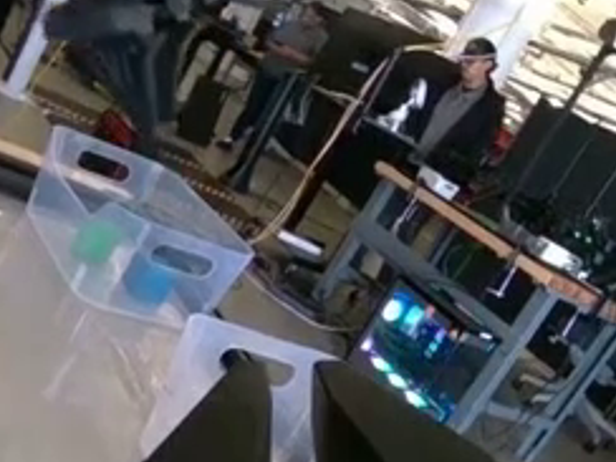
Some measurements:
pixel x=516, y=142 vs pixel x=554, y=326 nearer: Pixel x=554, y=326.
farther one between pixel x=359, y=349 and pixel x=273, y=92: Pixel x=273, y=92.
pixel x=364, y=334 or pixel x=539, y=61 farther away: Pixel x=539, y=61.
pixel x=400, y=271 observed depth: 3.79 metres.
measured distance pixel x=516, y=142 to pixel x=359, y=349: 1.49 metres.
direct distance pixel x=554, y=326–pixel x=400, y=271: 0.69 metres.
